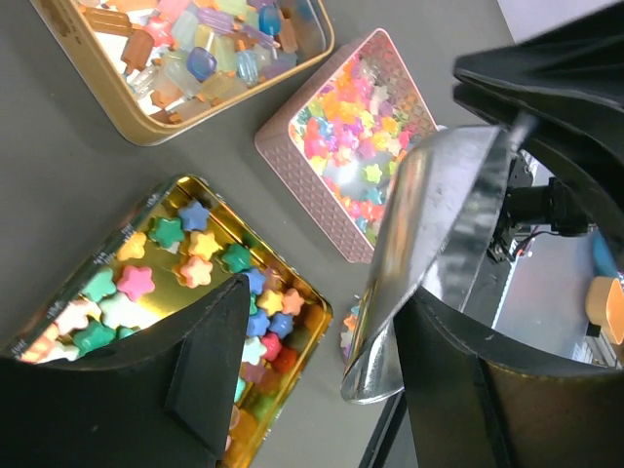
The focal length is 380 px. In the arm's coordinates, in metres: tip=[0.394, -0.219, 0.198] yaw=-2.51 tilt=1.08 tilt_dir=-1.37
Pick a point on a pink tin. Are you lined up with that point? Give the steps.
Pink tin: at (336, 141)
Spot straight below the gripper: (185, 272)
Error right in the image ≈ 0.149 m
Error up in the image ≈ 0.125 m
Image right, in the arm's axes = (cos(yaw), sin(yaw)) = (cos(-2.51), sin(-2.51)) = (-0.807, -0.590)
Image up, in the arm's axes = (-sin(yaw), cos(yaw)) = (0.590, -0.807)
Move = error right * image right + error up * image up = 0.149 * (-0.807, -0.590) + 0.125 * (0.590, -0.807) = (-0.046, -0.189) m
Target = tip + move = (0.394, -0.219) + (-0.046, -0.189) = (0.348, -0.408) m
Length of the move = sqrt((-0.046)^2 + (-0.189)^2) = 0.195 m
Lined up (within 0.02 m)? 0.195 >= 0.02, so no
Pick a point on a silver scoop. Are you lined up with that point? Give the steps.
Silver scoop: at (445, 202)
Spot straight below the gripper: (185, 272)
Error right in the image ≈ 0.012 m
Error up in the image ≈ 0.027 m
Image right, in the arm's axes = (cos(yaw), sin(yaw)) = (cos(-2.51), sin(-2.51)) = (-0.807, -0.590)
Image up, in the arm's axes = (-sin(yaw), cos(yaw)) = (0.590, -0.807)
Move = error right * image right + error up * image up = 0.012 * (-0.807, -0.590) + 0.027 * (0.590, -0.807) = (0.006, -0.029) m
Target = tip + move = (0.394, -0.219) + (0.006, -0.029) = (0.400, -0.248) m
Length of the move = sqrt(0.006^2 + (-0.029)^2) = 0.030 m
Lined up (within 0.02 m)? 0.030 >= 0.02, so no
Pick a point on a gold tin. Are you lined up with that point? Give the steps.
Gold tin: at (260, 404)
Spot straight below the gripper: (185, 272)
Error right in the image ≈ 0.064 m
Error up in the image ≈ -0.110 m
Image right, in the arm's axes = (cos(yaw), sin(yaw)) = (cos(-2.51), sin(-2.51)) = (-0.807, -0.590)
Image up, in the arm's axes = (-sin(yaw), cos(yaw)) = (0.590, -0.807)
Move = error right * image right + error up * image up = 0.064 * (-0.807, -0.590) + (-0.110) * (0.590, -0.807) = (-0.117, 0.051) m
Target = tip + move = (0.394, -0.219) + (-0.117, 0.051) = (0.277, -0.168) m
Length of the move = sqrt((-0.117)^2 + 0.051^2) = 0.128 m
Lined up (within 0.02 m)? 0.128 >= 0.02, so no
